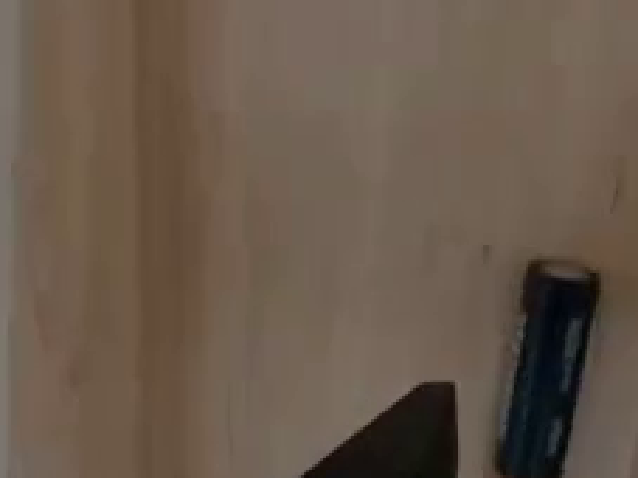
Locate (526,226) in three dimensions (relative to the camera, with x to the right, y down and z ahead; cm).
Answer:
(2.8, -0.2, 12.2)

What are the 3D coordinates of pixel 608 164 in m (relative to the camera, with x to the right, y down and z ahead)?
(0.039, -0.010, 0.118)

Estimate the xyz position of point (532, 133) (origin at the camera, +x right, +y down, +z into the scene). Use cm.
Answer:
(2.8, -1.4, 11.9)

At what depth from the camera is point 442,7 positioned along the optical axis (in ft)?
0.385

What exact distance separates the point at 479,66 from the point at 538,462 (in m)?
0.056

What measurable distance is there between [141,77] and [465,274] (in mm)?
50

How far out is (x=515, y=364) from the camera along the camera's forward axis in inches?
4.89

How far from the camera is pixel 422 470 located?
8.0 cm

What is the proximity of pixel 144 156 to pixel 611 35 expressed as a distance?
64mm

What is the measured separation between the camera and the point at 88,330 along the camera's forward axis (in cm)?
13.7

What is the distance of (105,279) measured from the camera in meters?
0.135

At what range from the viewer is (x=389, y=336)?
0.129 metres

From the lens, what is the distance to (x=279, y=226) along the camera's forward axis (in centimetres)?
12.8

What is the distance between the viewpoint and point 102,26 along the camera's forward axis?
0.126 m

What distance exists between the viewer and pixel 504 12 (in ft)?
0.380

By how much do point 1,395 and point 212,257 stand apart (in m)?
0.039

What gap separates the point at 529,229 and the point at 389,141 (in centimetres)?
2.2

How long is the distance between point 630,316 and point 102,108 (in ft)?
0.253
